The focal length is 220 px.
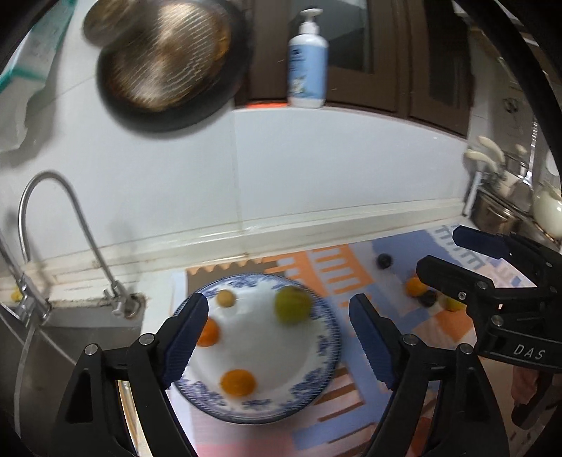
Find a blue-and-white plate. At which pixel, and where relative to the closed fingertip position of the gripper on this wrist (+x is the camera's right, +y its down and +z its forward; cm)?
[326,354], offset (5.6, 9.8, 8.9)

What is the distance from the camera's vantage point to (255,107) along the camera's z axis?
11.02 inches

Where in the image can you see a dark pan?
(169,62)

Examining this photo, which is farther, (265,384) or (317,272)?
(317,272)

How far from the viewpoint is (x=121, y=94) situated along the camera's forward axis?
169 mm

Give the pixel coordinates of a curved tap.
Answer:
[88,232]

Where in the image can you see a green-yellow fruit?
(292, 308)

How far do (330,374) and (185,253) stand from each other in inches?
11.61

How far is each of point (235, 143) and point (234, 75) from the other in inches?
4.06

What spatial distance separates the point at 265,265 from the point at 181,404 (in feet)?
0.818

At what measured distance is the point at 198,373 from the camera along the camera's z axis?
7.86 inches

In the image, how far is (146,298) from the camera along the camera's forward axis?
298mm

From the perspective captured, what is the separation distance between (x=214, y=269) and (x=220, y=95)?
265 mm

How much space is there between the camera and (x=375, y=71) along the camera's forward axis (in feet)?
1.049

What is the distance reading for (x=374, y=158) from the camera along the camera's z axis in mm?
362

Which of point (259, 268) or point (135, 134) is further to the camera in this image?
point (259, 268)

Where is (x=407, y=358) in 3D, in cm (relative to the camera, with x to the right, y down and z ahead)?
(4.7, 4.4, 5.9)

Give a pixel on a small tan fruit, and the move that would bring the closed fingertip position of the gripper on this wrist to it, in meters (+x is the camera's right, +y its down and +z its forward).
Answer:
(225, 298), offset (-0.072, 0.047, 0.151)

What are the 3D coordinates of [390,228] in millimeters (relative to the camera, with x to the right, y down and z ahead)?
(258, -23, 453)

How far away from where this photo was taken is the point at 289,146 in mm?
314

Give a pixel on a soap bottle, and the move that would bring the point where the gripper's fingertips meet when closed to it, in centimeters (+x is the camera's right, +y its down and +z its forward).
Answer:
(307, 60), offset (4.4, -30.5, 11.3)

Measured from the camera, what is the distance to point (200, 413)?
0.163m
